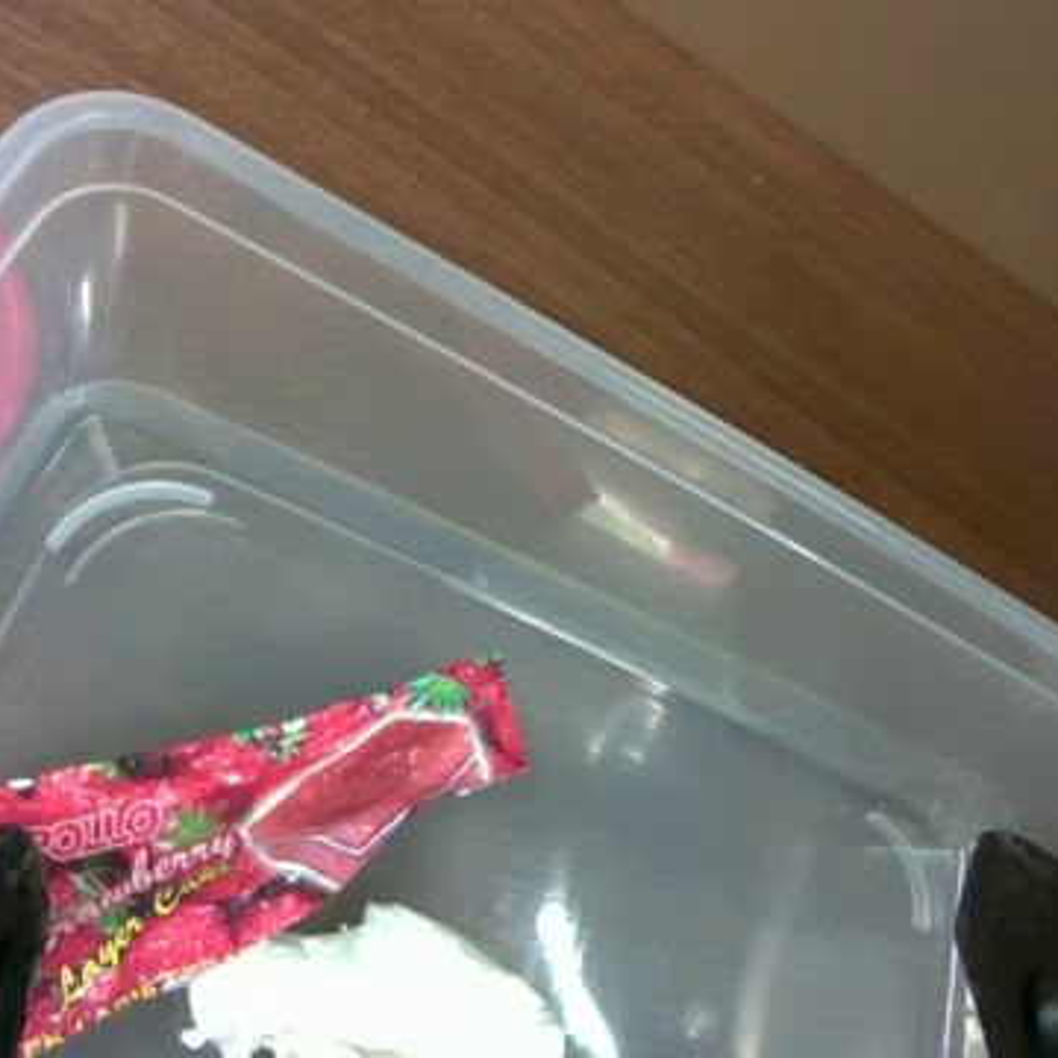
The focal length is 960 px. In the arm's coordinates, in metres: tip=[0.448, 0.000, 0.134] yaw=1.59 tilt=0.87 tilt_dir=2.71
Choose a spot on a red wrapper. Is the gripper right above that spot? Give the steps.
Red wrapper: pixel (201, 836)
Going straight down, the gripper lands at: (247, 859)
Error right in the image: about -0.009 m
Error up in the image: about 0.004 m
Image right, in the arm's axes = (cos(yaw), sin(yaw)) = (cos(1.59), sin(1.59)) = (-0.019, 1.000)
Image up, in the arm's axes = (-sin(yaw), cos(yaw)) = (-1.000, -0.019)
Move = error right * image right + error up * image up = -0.009 * (-0.019, 1.000) + 0.004 * (-1.000, -0.019) = (-0.004, -0.009) m
Target = tip + move = (0.448, 0.000) + (-0.004, -0.009) = (0.444, -0.009) m
Distance to move = sqrt((-0.004)^2 + (-0.009)^2) = 0.010 m
Lined up (within 0.02 m)? 0.010 < 0.02, so yes
